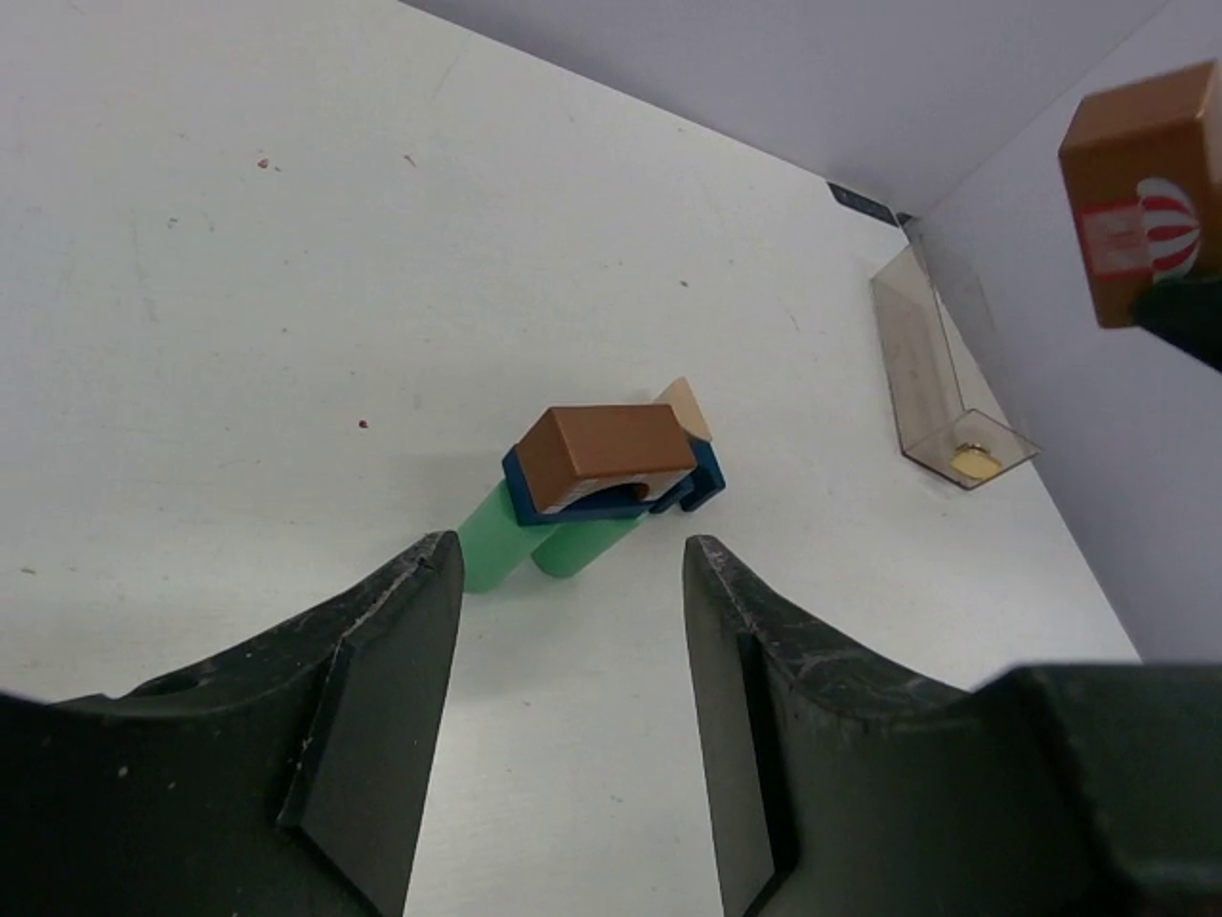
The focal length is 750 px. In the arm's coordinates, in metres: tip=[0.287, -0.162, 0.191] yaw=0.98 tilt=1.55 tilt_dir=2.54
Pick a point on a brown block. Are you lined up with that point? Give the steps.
Brown block: at (583, 449)
Going straight down, the gripper lands at: (324, 769)
Error right in the image ≈ 0.041 m
Error up in the image ≈ 0.089 m
Image right, in the arm's axes = (cos(yaw), sin(yaw)) = (cos(0.98), sin(0.98)) = (0.557, 0.830)
Image up, in the arm's axes = (-sin(yaw), cos(yaw)) = (-0.830, 0.557)
Move = error right × image right + error up × image up = 0.041 × (0.557, 0.830) + 0.089 × (-0.830, 0.557) = (-0.051, 0.084) m
Goal = tip + move = (0.287, -0.162) + (-0.051, 0.084) = (0.236, -0.078) m
Length of the move = √((-0.051)² + 0.084²) = 0.098 m
Lined up (within 0.02 m)? 0.098 ≥ 0.02, so no
